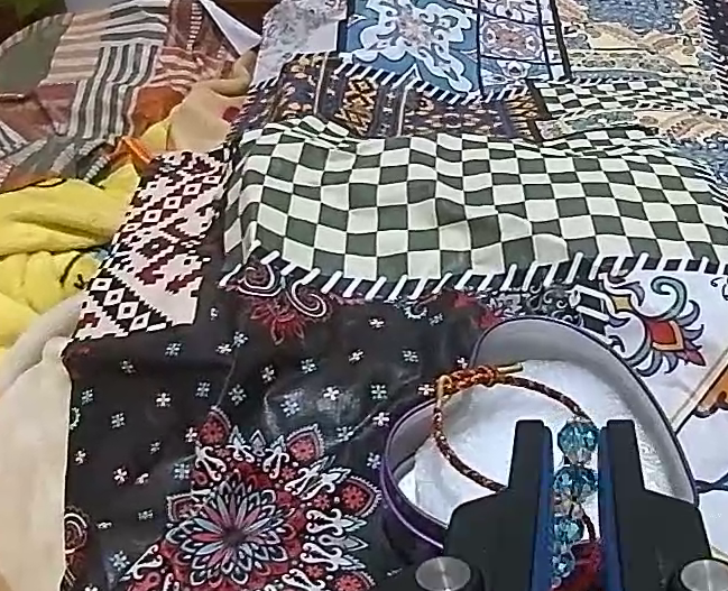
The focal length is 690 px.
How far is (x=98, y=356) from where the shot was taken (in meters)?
0.283

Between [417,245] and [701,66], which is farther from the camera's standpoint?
[701,66]

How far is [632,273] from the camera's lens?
0.914 feet

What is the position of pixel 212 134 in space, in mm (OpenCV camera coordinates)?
(-132, -131, 562)

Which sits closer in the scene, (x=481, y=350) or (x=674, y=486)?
(x=674, y=486)

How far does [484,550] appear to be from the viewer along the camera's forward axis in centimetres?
8.8

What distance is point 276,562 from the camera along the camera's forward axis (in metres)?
0.210

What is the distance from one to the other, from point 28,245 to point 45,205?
3.2cm

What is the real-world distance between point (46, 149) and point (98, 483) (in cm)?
61.9

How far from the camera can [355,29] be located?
0.571 metres

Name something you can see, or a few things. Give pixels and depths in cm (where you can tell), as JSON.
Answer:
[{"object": "braided bracelet", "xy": [477, 434]}, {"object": "patchwork bedspread", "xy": [486, 199], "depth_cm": 33.2}, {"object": "blue bead strand", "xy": [577, 463]}, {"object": "purple heart-shaped box", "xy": [415, 444], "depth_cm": 22.6}]

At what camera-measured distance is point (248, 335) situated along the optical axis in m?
0.266

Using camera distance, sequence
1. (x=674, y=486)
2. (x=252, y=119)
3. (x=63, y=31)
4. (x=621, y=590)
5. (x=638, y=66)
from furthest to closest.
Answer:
(x=63, y=31)
(x=638, y=66)
(x=252, y=119)
(x=674, y=486)
(x=621, y=590)

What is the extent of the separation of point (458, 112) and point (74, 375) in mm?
370

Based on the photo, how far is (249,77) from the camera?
2.202ft

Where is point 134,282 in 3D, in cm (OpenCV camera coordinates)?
(-11.1, -0.5, 31.6)

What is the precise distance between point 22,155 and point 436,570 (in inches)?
31.30

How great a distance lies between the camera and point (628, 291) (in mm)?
276
